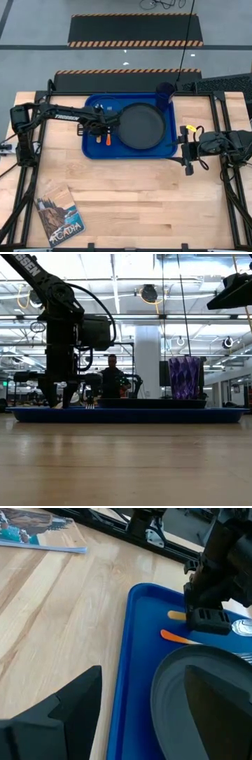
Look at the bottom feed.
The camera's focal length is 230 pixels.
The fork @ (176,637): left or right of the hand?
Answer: Right.
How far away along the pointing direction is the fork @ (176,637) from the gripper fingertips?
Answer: 290 mm.
